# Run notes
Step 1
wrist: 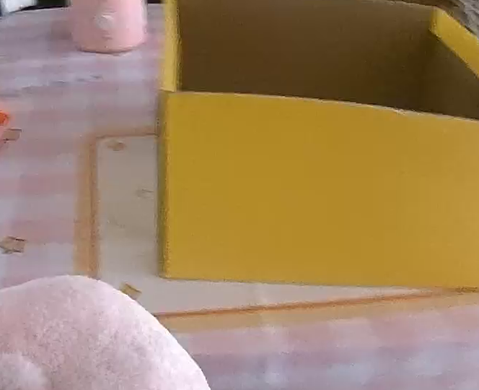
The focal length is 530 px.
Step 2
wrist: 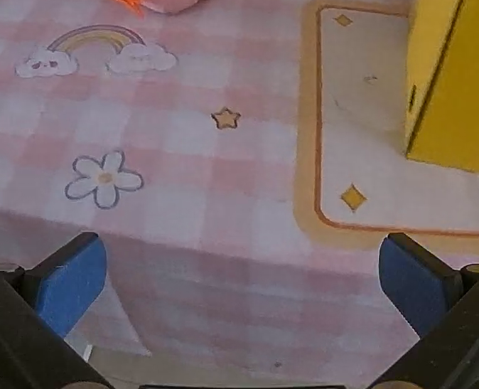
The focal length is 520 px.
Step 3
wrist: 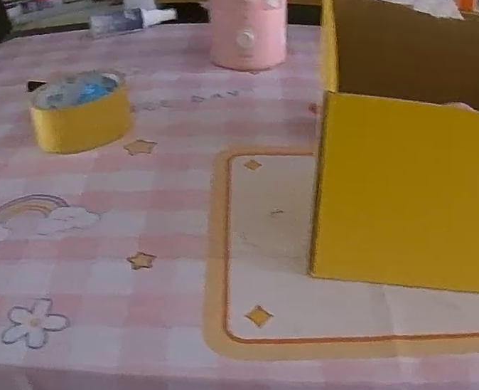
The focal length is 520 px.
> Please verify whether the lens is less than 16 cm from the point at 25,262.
No
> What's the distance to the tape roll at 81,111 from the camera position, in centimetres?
Around 42.1 cm
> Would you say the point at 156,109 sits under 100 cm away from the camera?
Yes
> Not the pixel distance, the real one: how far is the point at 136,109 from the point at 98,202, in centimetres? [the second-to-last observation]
Around 6.6 cm
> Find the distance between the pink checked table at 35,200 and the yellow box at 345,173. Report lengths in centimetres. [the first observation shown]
Around 21.1 cm
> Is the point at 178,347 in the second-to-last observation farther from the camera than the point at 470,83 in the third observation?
No
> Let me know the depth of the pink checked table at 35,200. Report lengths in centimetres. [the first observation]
Around 35.2 cm
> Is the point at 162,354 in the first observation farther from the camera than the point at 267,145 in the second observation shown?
No
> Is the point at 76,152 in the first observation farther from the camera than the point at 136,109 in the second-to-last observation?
Yes
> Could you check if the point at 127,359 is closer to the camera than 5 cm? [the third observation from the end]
No
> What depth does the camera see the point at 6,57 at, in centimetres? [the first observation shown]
Around 55.3 cm
